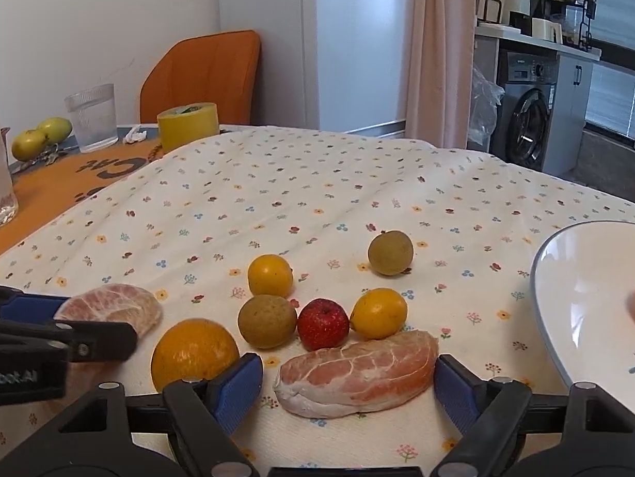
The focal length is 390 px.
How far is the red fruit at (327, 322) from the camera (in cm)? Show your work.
Actual size ≈ 2.4 cm
Edge pixels: (297, 327), (348, 319)
Size in pixels = √((348 - 297)² + (327 - 319)²) = 52 px
Distance from the camera = focal length · actual size / size in pixels = 390 · 2.4 / 52 = 18.0 cm
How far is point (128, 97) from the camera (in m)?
1.00
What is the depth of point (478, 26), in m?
1.17
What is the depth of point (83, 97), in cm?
45.4
